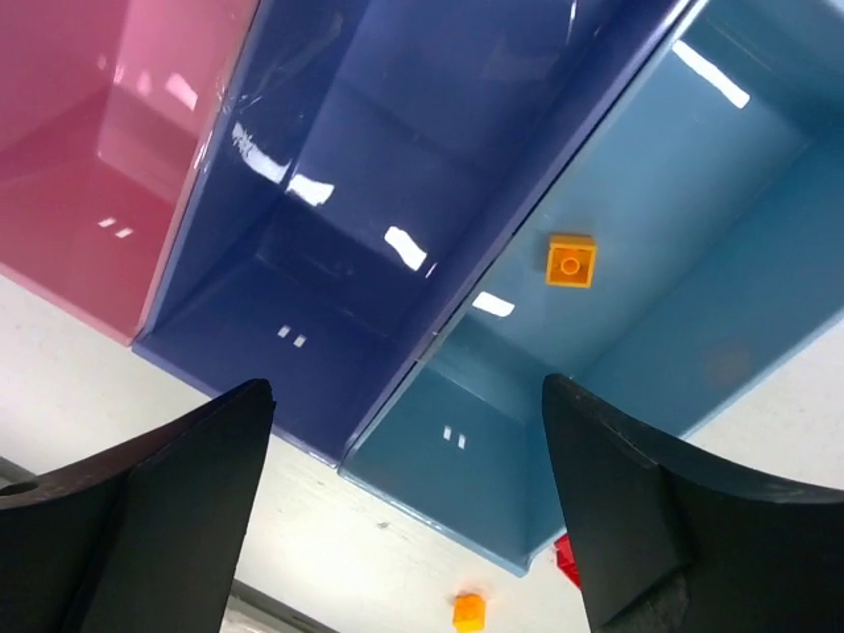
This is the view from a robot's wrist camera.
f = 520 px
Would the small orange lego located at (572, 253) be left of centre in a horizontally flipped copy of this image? Yes
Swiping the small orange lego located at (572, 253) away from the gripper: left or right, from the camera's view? Right
